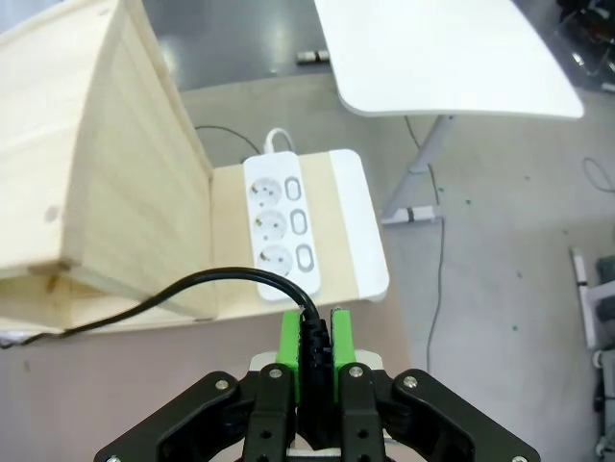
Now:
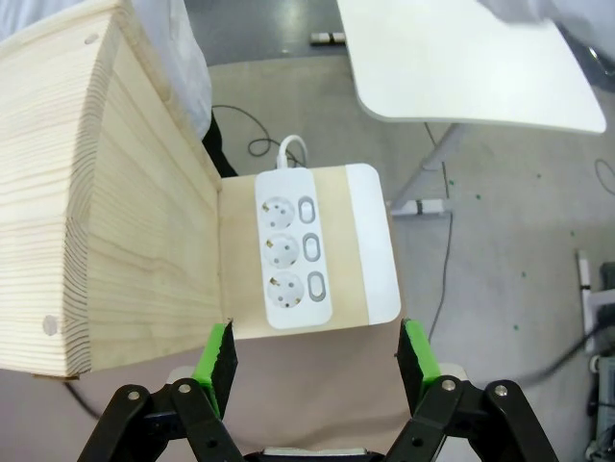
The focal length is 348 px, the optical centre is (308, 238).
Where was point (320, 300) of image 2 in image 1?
[308, 271]
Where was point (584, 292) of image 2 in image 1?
[581, 288]
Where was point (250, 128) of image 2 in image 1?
[240, 147]
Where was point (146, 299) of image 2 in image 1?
[140, 235]
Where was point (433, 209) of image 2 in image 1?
[424, 216]
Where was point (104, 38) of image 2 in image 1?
[114, 11]
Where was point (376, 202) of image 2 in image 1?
[359, 183]
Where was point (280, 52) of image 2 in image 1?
[268, 72]
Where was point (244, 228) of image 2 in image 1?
[235, 212]
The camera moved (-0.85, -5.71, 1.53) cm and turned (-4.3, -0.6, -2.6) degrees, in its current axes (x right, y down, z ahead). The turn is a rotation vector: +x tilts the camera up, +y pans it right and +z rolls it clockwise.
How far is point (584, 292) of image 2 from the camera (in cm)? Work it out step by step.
In image 1: (581, 288)
Lens distortion: too large to triangulate
Depth by eye: about 130.8 cm
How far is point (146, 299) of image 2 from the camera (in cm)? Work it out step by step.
In image 1: (140, 235)
Lens distortion: too large to triangulate
Depth by eye: about 18.6 cm
